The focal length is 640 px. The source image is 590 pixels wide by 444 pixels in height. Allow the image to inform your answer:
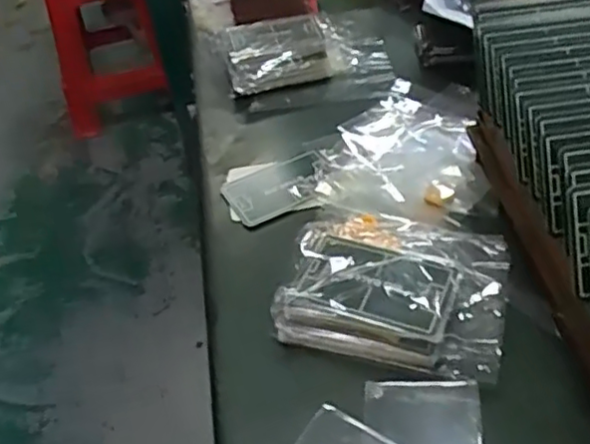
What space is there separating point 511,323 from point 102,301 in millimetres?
1247

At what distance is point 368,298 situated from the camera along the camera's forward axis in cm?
35.6

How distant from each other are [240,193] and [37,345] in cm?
112.5

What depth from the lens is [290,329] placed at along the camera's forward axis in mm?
365

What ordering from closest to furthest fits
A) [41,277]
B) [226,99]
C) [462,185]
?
[462,185] → [226,99] → [41,277]

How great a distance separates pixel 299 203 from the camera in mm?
464

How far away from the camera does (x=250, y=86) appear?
0.562 m

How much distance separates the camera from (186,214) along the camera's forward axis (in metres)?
1.643

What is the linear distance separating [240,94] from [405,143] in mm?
165

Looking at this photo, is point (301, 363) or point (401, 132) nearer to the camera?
point (301, 363)

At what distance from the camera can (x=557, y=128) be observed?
12.58 inches

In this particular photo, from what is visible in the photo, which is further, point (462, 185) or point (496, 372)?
point (462, 185)

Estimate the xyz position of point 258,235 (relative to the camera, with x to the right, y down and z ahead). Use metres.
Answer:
(-0.025, 0.010, 0.450)

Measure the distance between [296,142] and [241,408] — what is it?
8.93 inches

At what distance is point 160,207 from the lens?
174.6cm

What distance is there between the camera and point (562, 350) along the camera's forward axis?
335 mm

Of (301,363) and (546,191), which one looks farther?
(301,363)

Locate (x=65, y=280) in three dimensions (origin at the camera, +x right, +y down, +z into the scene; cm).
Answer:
(-52.6, 13.4, 148.9)

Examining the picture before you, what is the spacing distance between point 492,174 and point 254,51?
9.44 inches

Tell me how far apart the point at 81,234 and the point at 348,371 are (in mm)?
1580

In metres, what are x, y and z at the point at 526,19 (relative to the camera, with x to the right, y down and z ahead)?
(0.146, -0.128, 0.400)

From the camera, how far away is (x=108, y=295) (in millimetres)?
1493

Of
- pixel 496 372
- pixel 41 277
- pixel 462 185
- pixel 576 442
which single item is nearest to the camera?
pixel 576 442
